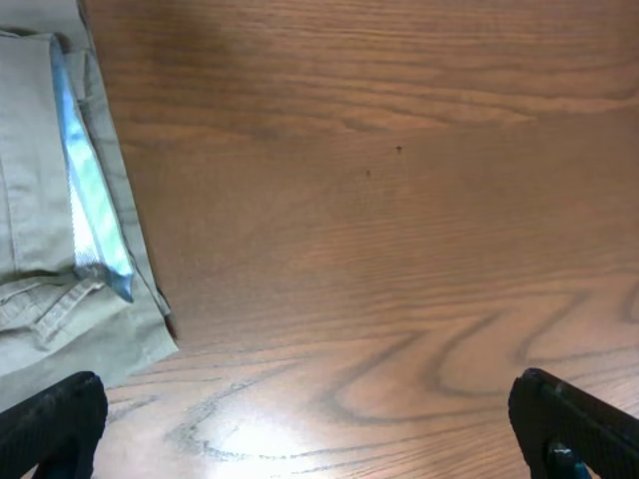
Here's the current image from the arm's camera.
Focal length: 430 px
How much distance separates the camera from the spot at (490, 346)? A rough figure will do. ~40 cm
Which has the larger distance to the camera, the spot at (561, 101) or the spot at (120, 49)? the spot at (561, 101)
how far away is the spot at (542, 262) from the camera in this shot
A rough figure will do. ~43 cm
